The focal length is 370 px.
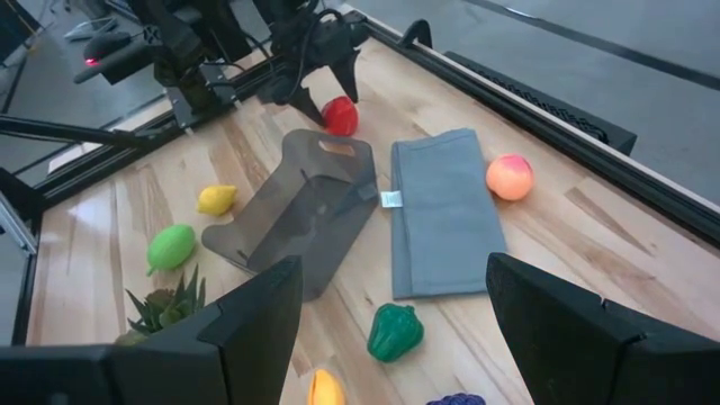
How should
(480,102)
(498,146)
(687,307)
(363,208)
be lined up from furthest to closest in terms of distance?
(480,102)
(498,146)
(363,208)
(687,307)

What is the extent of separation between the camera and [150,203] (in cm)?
60.8

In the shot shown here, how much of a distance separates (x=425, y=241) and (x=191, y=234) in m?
0.317

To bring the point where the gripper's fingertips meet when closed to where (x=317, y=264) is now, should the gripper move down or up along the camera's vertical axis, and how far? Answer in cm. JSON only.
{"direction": "down", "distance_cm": 4.6}

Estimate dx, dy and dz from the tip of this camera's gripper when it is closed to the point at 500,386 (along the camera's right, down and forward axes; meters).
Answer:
(0.111, 0.142, 0.210)

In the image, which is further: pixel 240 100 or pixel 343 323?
pixel 240 100

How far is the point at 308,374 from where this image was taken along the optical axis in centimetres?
36.7

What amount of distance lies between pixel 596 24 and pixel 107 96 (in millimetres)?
3476

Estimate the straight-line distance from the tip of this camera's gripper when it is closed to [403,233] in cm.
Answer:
32.9

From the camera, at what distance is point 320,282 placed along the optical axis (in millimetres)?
406

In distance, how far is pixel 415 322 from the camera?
33.7 cm

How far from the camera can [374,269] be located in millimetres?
422

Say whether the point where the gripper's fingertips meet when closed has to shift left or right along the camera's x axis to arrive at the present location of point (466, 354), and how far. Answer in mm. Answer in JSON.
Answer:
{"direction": "right", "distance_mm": 88}

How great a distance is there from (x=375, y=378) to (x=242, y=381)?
1.038 feet

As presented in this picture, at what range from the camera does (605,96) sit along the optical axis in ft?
5.449

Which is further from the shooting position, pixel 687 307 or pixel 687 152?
pixel 687 152

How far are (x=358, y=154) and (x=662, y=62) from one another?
197.5cm

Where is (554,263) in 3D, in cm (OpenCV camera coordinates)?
(19.8, 6.2, 37.2)

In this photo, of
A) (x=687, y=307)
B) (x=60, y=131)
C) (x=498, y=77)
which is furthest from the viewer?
(x=498, y=77)

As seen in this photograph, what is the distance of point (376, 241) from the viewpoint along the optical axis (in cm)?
44.5

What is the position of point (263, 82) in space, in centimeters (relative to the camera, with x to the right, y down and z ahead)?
(-19.8, -24.6, 74.1)

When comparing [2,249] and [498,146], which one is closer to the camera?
[498,146]

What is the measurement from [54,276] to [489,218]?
642 mm

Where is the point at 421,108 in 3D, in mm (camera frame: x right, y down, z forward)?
(95, -150, 577)

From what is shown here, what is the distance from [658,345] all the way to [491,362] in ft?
1.022

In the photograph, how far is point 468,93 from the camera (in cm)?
56.6

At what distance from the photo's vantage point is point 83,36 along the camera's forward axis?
3.312 ft
